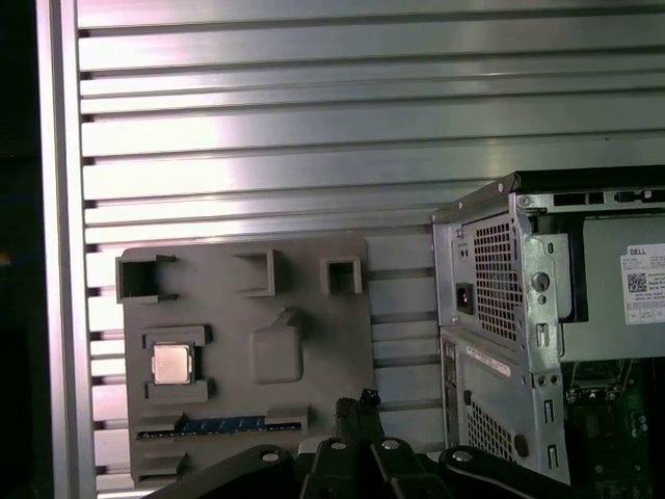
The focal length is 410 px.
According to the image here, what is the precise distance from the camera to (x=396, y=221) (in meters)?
0.380

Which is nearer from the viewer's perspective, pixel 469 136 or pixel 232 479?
pixel 232 479

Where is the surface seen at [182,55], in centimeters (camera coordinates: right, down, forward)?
(-13.9, -18.6, 38.1)

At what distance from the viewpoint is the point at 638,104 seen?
38.7 cm

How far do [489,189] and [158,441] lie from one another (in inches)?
12.64

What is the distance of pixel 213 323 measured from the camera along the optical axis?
36.7 centimetres

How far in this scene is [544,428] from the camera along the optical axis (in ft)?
0.666

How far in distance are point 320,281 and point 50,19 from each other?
1.152 ft

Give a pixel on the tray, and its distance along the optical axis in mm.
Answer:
(312, 312), 369 mm

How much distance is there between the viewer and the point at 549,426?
8.01 inches

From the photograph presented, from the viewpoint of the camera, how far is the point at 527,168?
0.383 meters

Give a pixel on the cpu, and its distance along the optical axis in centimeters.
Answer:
(171, 363), 35.1 centimeters

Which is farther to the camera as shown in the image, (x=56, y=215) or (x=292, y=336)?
(x=56, y=215)

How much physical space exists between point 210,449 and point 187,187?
0.236 meters

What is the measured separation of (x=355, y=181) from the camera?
0.380 m

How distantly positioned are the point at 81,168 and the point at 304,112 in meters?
0.213

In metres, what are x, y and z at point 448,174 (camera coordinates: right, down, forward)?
(0.109, -0.075, 0.382)

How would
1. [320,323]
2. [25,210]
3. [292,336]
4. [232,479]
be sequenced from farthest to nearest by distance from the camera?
[25,210] → [320,323] → [292,336] → [232,479]

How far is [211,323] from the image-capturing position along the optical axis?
1.203 ft
